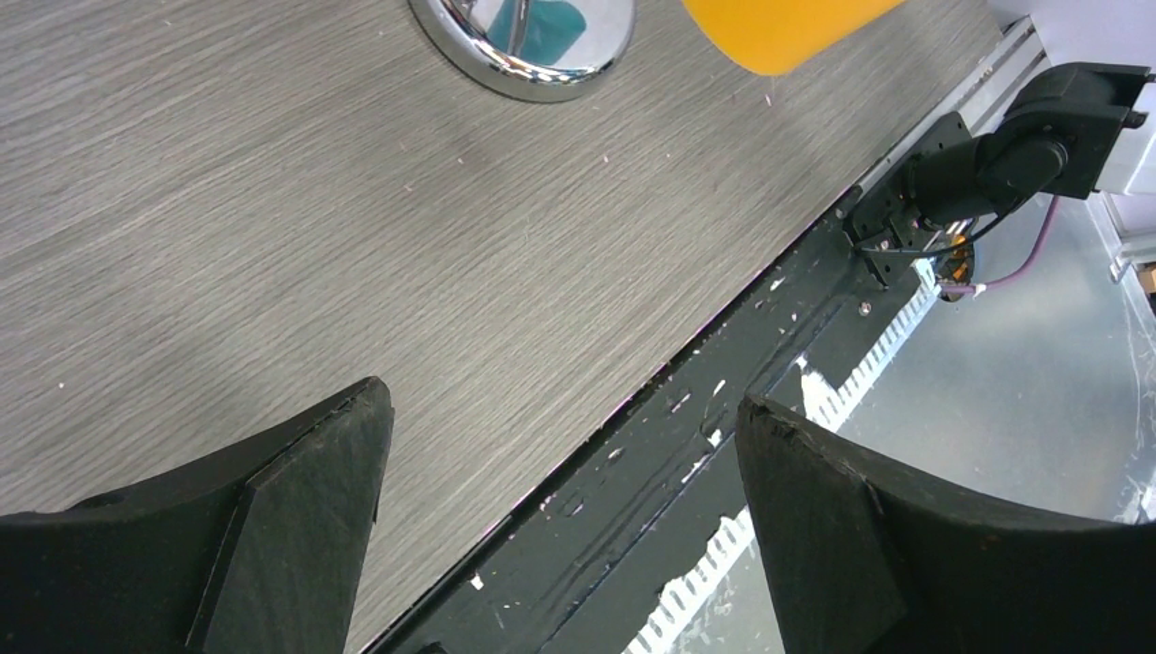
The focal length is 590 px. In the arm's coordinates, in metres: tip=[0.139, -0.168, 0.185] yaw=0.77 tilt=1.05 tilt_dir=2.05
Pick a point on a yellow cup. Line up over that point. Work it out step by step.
Yellow cup: pixel (768, 33)
Going straight down, the gripper lands at: (416, 397)
Gap right in the picture ≈ 0.060 m
Gap up in the picture ≈ 0.108 m
Picture right, in the arm's axes = (cos(yaw), sin(yaw)) = (cos(0.77), sin(0.77)) = (0.718, 0.696)
Picture up, in the arm's axes = (-sin(yaw), cos(yaw)) = (-0.696, 0.718)
Move = gap right × picture right + gap up × picture up = 0.060 × (0.718, 0.696) + 0.108 × (-0.696, 0.718) = (-0.032, 0.119) m
Goal = tip + move = (0.139, -0.168) + (-0.032, 0.119) = (0.107, -0.049) m
Length of the move = √((-0.032)² + 0.119²) = 0.123 m
Lined up before moving (within 0.02 m)? 0.123 ≥ 0.02, so no
